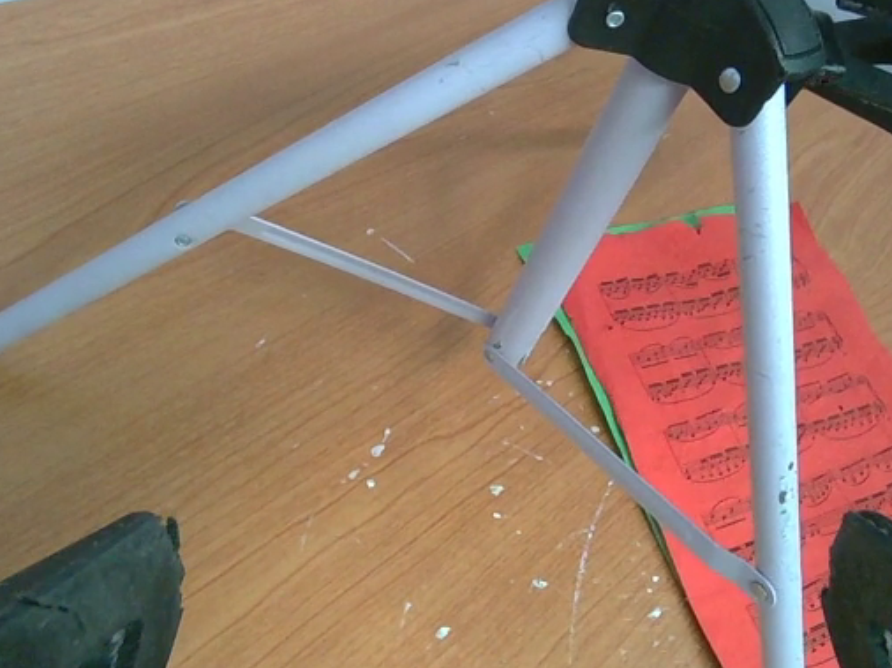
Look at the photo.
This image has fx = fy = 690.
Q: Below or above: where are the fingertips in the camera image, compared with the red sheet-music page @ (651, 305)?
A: In the camera image, the fingertips are below the red sheet-music page @ (651, 305).
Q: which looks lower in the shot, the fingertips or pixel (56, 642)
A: In the shot, pixel (56, 642) appears lower than the fingertips.
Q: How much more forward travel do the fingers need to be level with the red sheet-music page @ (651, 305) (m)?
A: Depth-wise, along the approach, the red sheet-music page @ (651, 305) lies in front of the fingers by 0.301 meters.
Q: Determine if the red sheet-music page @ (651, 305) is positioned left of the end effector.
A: No.
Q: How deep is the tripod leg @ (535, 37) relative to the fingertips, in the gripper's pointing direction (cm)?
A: In the pointing direction, the distance still to close between the jaws and the tripod leg @ (535, 37) is 11.8 centimeters.
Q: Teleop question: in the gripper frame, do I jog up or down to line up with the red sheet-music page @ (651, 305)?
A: In gripper coordinates, the vertical direction toward the red sheet-music page @ (651, 305) is down.
